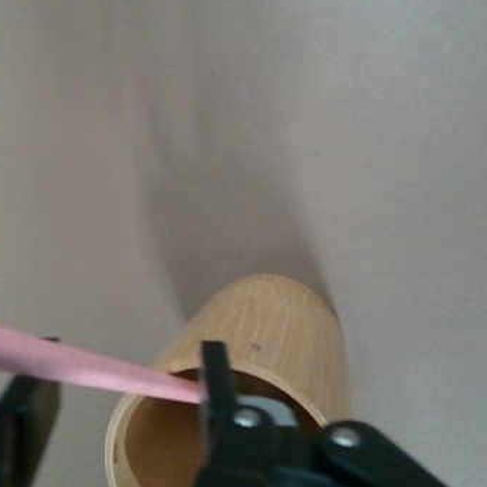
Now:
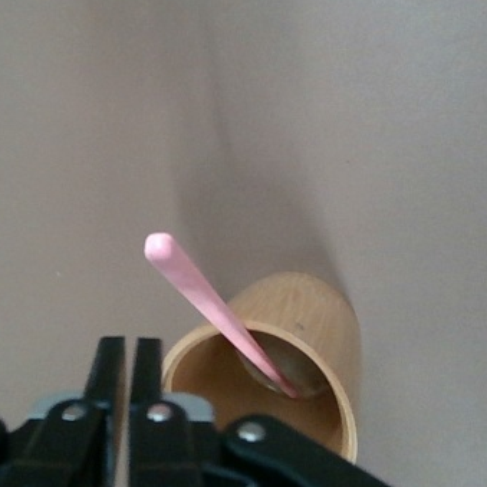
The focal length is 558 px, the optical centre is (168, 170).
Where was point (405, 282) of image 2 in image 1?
[397, 287]
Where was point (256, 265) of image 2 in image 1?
[224, 263]
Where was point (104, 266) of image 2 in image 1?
[49, 261]
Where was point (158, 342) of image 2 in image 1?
on the gripper
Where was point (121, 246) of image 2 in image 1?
[68, 238]
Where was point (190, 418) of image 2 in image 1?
on the gripper
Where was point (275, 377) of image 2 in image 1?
hidden
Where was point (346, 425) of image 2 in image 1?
hidden
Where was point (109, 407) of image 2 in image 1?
on the gripper
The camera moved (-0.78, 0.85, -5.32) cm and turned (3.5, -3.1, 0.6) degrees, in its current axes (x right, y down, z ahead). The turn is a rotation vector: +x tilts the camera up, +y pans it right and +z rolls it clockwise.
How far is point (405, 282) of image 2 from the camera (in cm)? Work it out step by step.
Same point in image 1: (397, 287)
Lens distortion: small
Corrected for the turn = (397, 287) rotated by (-3.5, 3.1, -0.6) degrees = (438, 324)
Disparity in y = 324 - 282 = 42 px
Pixels from centre = 324 - 170 = 154 px
Depth = (focal length × move down - pixels from centre × move ahead) / disparity = (558 × 0.85 - 154 × (-5.32)) / 42 = (474.3 - (-819.28)) / 42 = 1293.58 / 42 = 30.8 cm
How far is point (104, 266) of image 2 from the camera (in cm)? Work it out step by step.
Same point in image 1: (49, 261)
Lens distortion: small
Corrected for the turn = (49, 261) rotated by (-3.5, 3.1, -0.6) degrees = (80, 296)
Disparity in y = 296 - 266 = 30 px
Pixels from centre = 296 - 170 = 126 px
Depth = (focal length × move down - pixels from centre × move ahead) / disparity = (558 × 0.85 - 126 × (-5.32)) / 30 = (474.3 - (-670.32)) / 30 = 1144.62 / 30 = 38.2 cm
